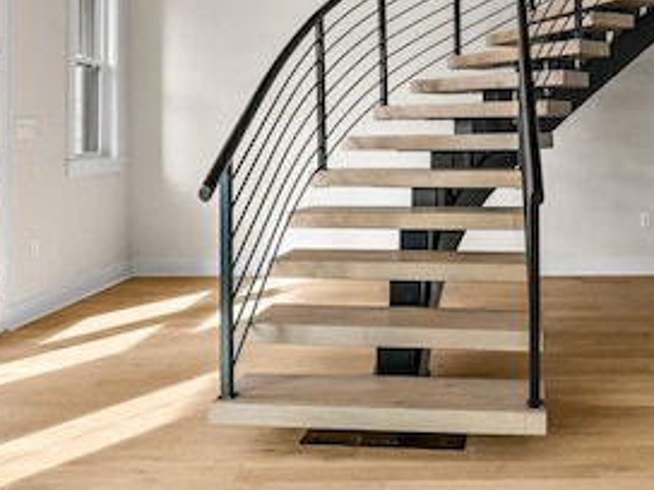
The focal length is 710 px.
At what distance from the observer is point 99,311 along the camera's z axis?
5216 millimetres

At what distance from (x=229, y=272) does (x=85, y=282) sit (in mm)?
3058

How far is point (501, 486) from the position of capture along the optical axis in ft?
8.03

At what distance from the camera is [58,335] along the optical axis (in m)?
4.68

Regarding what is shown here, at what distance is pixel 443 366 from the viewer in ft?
11.8

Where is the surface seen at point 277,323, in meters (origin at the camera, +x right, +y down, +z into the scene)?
(-0.17, 0.30, 3.07)

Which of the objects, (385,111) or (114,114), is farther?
(114,114)

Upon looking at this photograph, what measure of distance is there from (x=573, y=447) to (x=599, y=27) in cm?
268

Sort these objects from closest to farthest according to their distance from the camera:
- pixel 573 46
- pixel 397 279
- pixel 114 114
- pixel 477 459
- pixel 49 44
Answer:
pixel 477 459 → pixel 397 279 → pixel 573 46 → pixel 49 44 → pixel 114 114

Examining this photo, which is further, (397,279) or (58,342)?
(58,342)

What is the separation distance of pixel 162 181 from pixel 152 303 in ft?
4.19

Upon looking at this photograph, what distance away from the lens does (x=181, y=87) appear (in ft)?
20.0

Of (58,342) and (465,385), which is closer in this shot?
(465,385)

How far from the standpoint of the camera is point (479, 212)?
314 cm

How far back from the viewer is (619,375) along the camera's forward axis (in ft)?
11.1

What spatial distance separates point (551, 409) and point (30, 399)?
231cm

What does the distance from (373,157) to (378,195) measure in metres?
0.34

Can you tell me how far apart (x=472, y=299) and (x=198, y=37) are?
3124 millimetres

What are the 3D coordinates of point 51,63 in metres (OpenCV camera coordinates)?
(-1.77, -1.23, 5.02)

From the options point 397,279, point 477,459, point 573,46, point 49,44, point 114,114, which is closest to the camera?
point 477,459

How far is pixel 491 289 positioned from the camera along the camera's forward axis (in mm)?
5188

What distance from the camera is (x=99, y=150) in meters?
6.05

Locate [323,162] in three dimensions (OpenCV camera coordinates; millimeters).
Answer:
(-2, -456, 3905)
